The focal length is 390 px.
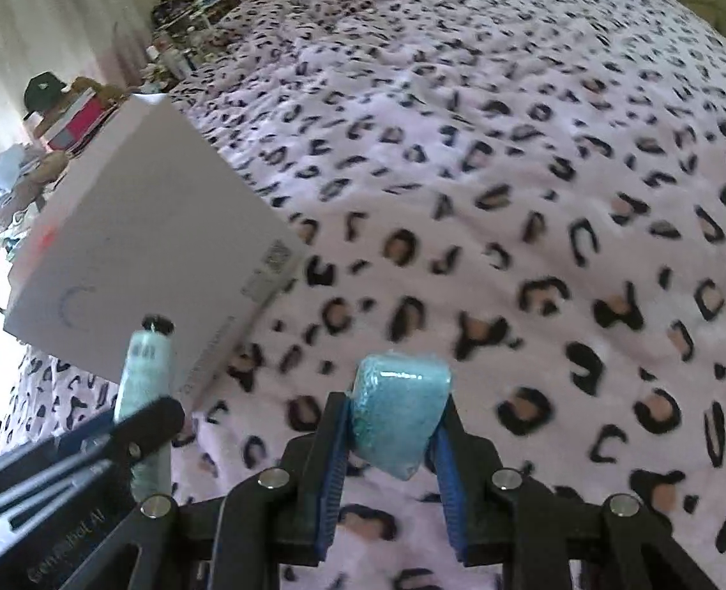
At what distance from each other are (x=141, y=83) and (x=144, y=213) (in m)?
1.87

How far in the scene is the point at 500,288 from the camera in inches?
10.78

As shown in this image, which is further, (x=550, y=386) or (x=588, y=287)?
(x=588, y=287)

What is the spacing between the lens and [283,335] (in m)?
0.33

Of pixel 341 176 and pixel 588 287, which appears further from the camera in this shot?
pixel 341 176

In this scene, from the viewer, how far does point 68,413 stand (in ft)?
1.30

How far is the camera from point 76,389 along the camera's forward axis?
16.50 inches

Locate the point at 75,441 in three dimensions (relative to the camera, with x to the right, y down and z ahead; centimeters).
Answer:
(-12.8, 6.3, 13.1)

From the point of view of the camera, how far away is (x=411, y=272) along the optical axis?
30.7cm

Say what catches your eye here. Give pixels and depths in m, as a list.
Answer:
- light blue sponge-like block (400, 411): 0.104 m

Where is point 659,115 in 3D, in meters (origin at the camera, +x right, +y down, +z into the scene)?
(0.308, -0.193, 0.294)

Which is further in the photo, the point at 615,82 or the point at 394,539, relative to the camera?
the point at 615,82

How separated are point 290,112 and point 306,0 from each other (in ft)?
2.27

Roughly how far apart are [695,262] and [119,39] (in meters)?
2.22

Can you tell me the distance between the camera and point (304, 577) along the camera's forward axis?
0.21 metres

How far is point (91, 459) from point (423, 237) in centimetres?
27.7

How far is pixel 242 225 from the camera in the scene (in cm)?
31.0

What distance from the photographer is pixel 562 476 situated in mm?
192
